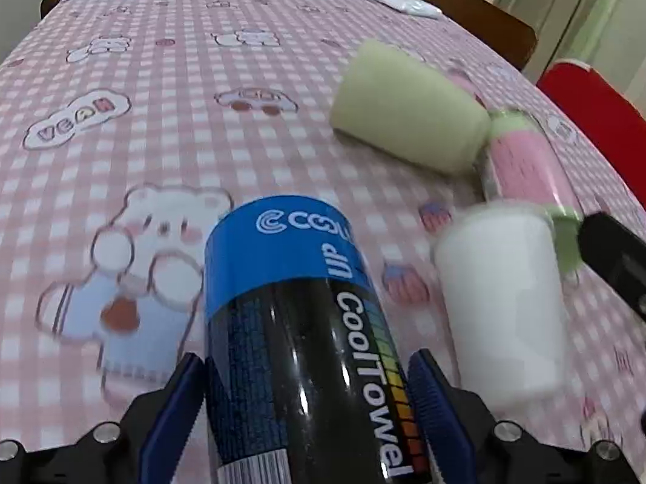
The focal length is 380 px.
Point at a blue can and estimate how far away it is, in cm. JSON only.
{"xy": [319, 448], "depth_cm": 8.1}
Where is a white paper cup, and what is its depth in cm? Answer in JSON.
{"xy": [494, 259], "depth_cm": 15.8}
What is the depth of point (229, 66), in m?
0.332
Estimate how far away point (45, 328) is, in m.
0.151
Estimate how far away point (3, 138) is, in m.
0.221
